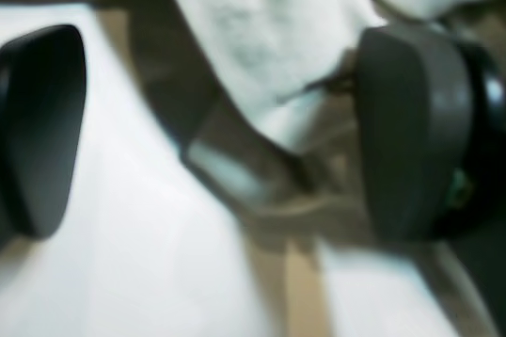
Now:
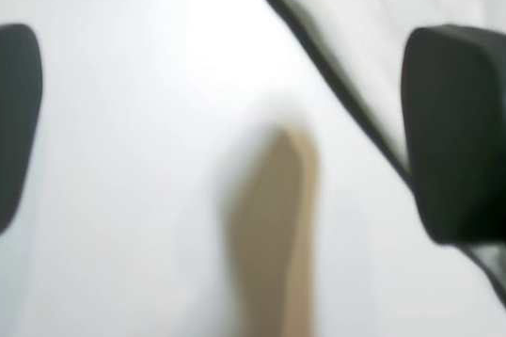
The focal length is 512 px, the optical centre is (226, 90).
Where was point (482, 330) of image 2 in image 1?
out of view
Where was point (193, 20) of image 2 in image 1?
out of view
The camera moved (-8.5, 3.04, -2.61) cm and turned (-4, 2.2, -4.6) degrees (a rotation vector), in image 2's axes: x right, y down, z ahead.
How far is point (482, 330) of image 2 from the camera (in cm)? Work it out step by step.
Same point in image 1: out of view, so can't triangulate
Estimated depth ≈ 16.1 cm
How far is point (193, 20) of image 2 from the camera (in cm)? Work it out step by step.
Same point in image 1: out of view, so can't triangulate
Estimated depth ≈ 15.3 cm
